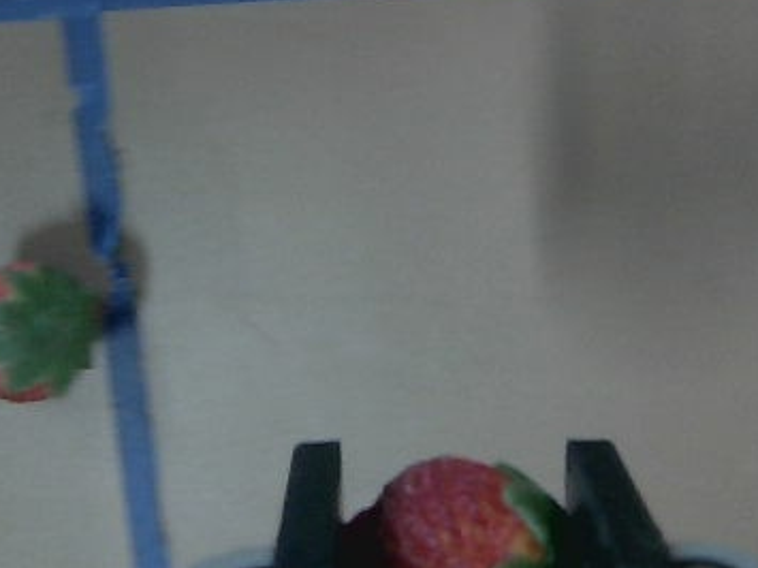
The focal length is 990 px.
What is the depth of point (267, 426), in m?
0.237
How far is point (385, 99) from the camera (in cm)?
22.0
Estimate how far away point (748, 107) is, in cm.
21.0
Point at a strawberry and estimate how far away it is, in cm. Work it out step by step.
Pixel: (26, 323)
Edge pixels: (5, 397), (40, 265)
Size in the image = √((40 − 5)² + (397 − 265)²) = 137 px
Actual size ≈ 2.9 cm
Distance = focal length × actual size / size in the image = 990 × 2.9 / 137 = 21.0 cm
